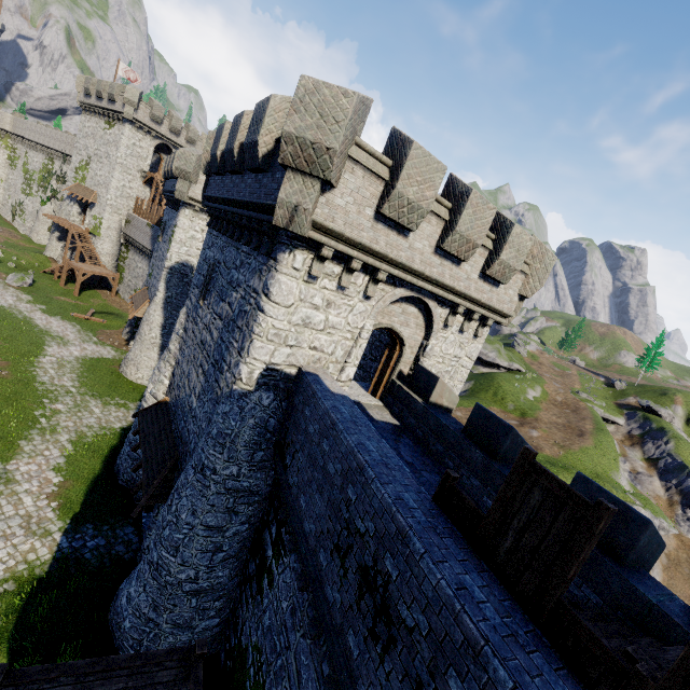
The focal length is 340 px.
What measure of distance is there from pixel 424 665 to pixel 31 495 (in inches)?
705

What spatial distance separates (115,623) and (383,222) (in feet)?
47.9

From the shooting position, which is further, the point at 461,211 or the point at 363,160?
the point at 461,211

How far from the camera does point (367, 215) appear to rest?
9055mm

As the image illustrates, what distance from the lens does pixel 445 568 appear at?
4.39 metres

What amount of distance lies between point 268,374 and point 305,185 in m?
5.08

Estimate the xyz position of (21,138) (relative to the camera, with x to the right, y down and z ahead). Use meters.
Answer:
(-51.33, -32.71, 54.66)

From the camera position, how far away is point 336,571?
20.0 feet

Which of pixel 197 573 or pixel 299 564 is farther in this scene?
pixel 197 573

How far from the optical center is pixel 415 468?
29.7ft

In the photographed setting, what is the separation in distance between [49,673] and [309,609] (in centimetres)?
560

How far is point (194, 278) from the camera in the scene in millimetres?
16562

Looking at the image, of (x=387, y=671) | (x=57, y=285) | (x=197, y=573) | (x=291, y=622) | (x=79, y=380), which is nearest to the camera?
(x=387, y=671)

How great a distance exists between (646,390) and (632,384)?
348cm

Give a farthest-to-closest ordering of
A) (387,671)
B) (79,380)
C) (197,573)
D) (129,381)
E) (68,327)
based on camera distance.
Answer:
(68,327), (129,381), (79,380), (197,573), (387,671)

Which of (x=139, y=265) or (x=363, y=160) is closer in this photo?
(x=363, y=160)

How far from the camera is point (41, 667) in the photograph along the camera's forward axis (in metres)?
7.28

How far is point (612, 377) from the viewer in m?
66.6

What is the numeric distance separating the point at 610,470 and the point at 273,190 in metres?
45.4

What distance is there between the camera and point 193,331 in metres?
14.8

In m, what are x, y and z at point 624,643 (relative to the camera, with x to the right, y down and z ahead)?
(3.84, 4.09, 4.73)

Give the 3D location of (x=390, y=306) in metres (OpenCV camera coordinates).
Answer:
(1.57, -1.31, 11.81)

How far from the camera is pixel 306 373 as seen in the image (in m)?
9.73
